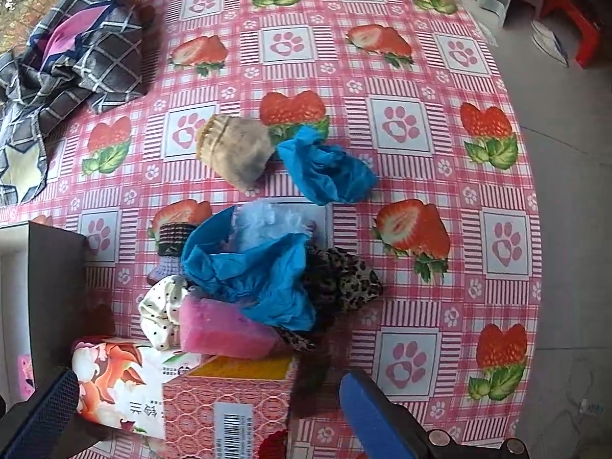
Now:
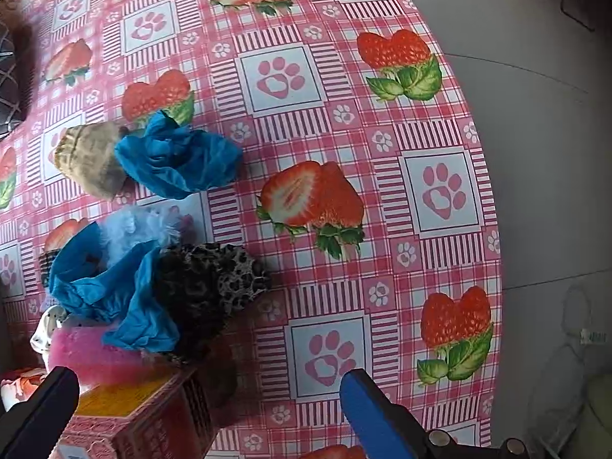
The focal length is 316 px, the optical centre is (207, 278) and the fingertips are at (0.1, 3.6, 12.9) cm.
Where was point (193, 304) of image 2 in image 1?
[323, 295]
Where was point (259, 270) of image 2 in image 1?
[374, 278]
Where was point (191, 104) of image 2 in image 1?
[326, 127]
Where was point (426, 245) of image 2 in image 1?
[489, 284]
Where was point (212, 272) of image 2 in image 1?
[338, 272]
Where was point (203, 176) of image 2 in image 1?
[349, 190]
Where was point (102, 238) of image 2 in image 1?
[239, 222]
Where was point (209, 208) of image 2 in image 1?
[332, 219]
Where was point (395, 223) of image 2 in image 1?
[471, 262]
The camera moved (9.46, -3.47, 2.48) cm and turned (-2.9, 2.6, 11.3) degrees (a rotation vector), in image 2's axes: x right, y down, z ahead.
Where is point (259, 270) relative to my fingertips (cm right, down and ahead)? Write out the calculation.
Match in image 1: (374, 278)
Lens distortion: too large to triangulate
Estimated depth ≈ 23.2 cm
Right of the camera = (x - centre x) * depth / focal length = (259 - 207) * 23.2 / 316 = 3.8 cm
Down from the camera = (y - centre y) * depth / focal length = (270 - 278) * 23.2 / 316 = -0.6 cm
Offset = (right, down, depth) - fingertips = (3.8, -0.6, 23.2) - (0.1, 3.6, 12.9) = (3.7, -4.2, 10.3) cm
Would the fingertips close on that exact spot? no
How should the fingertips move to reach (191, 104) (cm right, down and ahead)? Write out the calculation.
Match in image 1: (326, 127)
Lens distortion: too large to triangulate
Estimated depth ≈ 26.7 cm
Right of the camera ≈ -1.5 cm
Down from the camera ≈ -16.5 cm
Offset = (right, down, depth) - fingertips = (-1.5, -16.5, 26.7) - (0.1, 3.6, 12.9) = (-1.6, -20.1, 13.8) cm
Would the fingertips close on that exact spot? no
